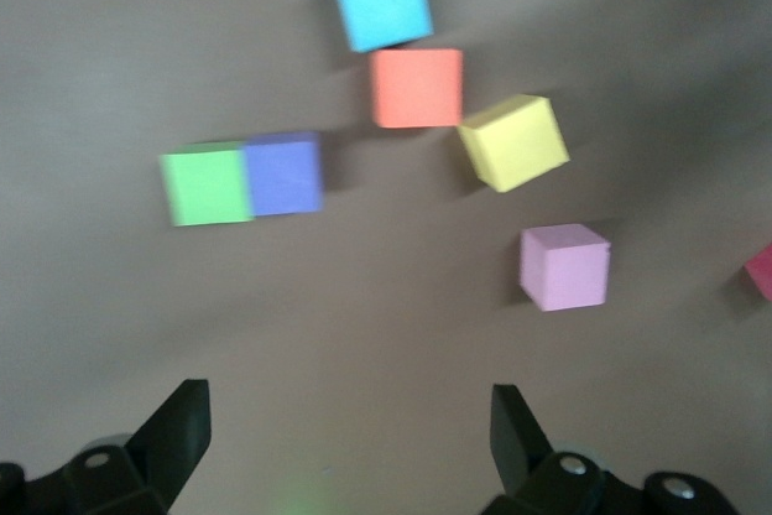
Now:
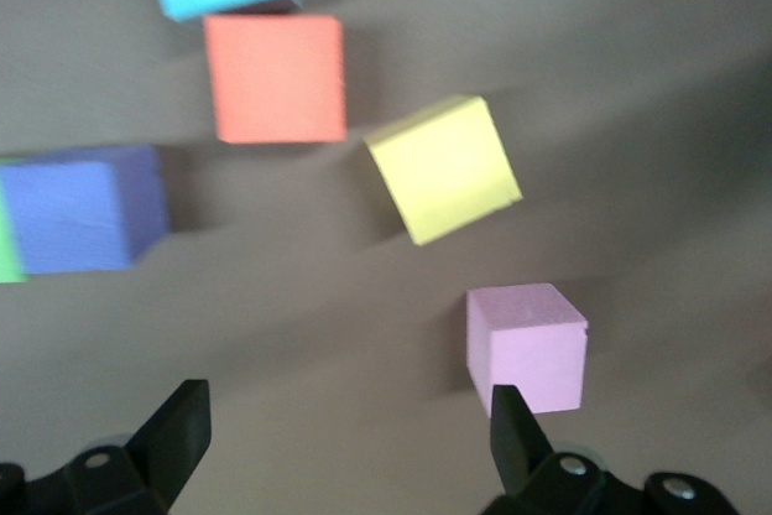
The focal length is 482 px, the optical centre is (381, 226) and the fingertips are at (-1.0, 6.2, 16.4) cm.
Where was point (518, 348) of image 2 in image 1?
[564, 262]
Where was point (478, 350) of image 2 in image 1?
[532, 269]
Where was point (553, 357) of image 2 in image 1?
[586, 268]
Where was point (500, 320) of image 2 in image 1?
[551, 243]
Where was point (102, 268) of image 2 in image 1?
[299, 211]
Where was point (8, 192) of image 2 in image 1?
[248, 162]
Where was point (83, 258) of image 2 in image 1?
[290, 204]
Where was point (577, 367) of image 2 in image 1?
[601, 275]
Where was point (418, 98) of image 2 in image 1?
[494, 96]
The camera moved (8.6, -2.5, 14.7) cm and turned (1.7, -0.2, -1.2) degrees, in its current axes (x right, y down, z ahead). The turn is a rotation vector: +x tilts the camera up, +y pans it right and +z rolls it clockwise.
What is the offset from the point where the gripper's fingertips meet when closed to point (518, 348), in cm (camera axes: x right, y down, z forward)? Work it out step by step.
In image 1: (564, 262)
Lens distortion: small
Without the rotation = (564, 262) rotated by (-1.7, 0.2, 1.2) degrees = (565, 280)
Shift in y = 280 - 348 = -68 px
Pixels from centre = 280 - 226 = 54 px
Depth = (focal length * move down - pixels from centre * move ahead) / shift = (482 * (-2.5) - 54 * 14.7) / (-68) = (-1205 - 793.8) / (-68) = -1998.8 / (-68) = 29.4 cm
Right of the camera = (x - centre x) * depth / focal length = (518 - 381) * 29.4 / 482 = 8.4 cm
Down from the camera = (y - centre y) * depth / focal length = (348 - 226) * 29.4 / 482 = 7.4 cm
From the fingertips = (right, down, depth) - fingertips = (8.4, 7.4, 29.4) - (-1.0, 6.2, 16.4) = (9.4, 1.2, 13.0) cm
Is that point where the fingertips would close? no
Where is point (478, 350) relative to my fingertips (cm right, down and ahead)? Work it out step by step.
In image 1: (532, 269)
Lens distortion: small
Without the rotation = (532, 269) rotated by (-1.7, 0.2, 1.2) degrees = (533, 287)
Shift in y = 287 - 350 = -63 px
Pixels from centre = 287 - 226 = 61 px
Depth = (focal length * move down - pixels from centre * move ahead) / shift = (482 * (-2.5) - 61 * 14.7) / (-63) = (-1205 - 896.7) / (-63) = -2101.7 / (-63) = 33.4 cm
Right of the camera = (x - centre x) * depth / focal length = (478 - 381) * 33.4 / 482 = 6.7 cm
Down from the camera = (y - centre y) * depth / focal length = (350 - 226) * 33.4 / 482 = 8.6 cm
From the fingertips = (right, down, depth) - fingertips = (6.7, 8.6, 33.4) - (-1.0, 6.2, 16.4) = (7.7, 2.4, 17.0) cm
Is that point where the fingertips would close? no
